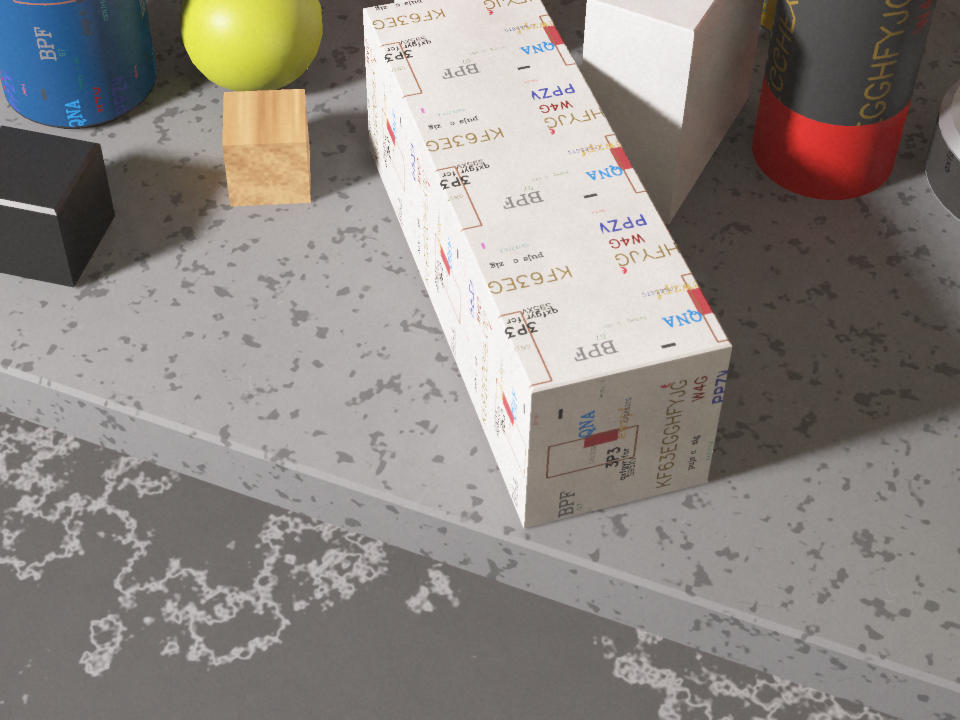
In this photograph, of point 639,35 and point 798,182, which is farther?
point 798,182

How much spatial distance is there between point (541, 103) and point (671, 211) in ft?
0.289

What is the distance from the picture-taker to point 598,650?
161.5 cm

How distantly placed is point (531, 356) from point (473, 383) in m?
0.076

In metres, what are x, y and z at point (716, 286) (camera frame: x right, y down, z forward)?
(0.093, -0.029, 0.666)

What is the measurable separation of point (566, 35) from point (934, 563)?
0.311 meters

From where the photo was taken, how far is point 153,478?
68.66 inches

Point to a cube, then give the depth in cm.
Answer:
[51, 205], 63.2 cm

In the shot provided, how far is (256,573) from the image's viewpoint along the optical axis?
166.8 cm

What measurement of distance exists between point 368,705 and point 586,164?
41.53 inches

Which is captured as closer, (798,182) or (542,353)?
(542,353)

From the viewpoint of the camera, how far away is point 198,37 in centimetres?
70.7

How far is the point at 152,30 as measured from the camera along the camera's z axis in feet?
2.522

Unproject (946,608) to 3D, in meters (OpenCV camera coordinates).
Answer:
(0.156, 0.083, 0.568)

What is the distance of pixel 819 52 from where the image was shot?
649mm

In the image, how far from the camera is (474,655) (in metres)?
1.609

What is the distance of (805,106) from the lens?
67.0 centimetres

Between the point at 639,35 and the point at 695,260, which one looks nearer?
the point at 639,35
